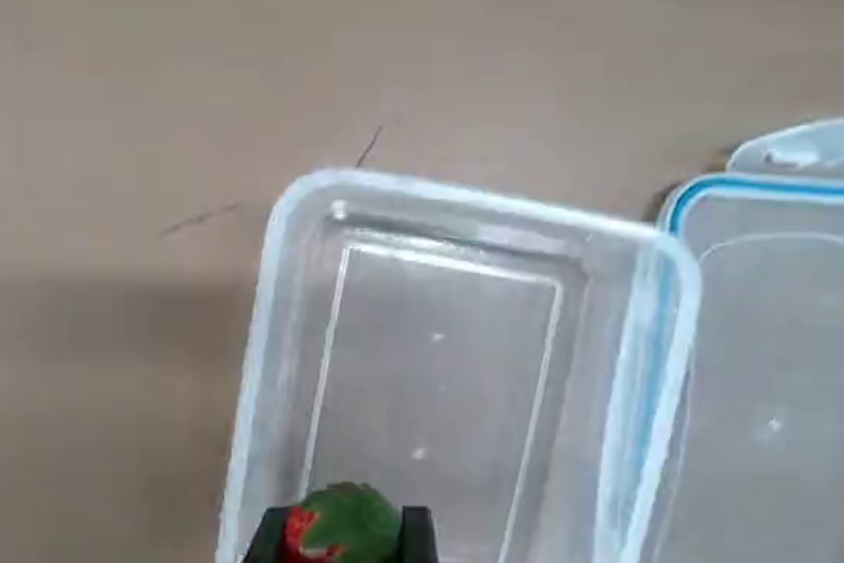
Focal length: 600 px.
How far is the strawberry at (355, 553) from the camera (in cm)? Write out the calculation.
Real size ≈ 2.4 cm
Edge pixels: (287, 553), (395, 553)
Size in pixels = 395 - 287 = 108 px
Distance = focal length · real size / size in pixels = 600 · 2.4 / 108 = 13.3 cm
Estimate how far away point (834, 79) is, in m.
0.229
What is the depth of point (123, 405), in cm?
23.8
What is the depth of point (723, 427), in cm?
24.4
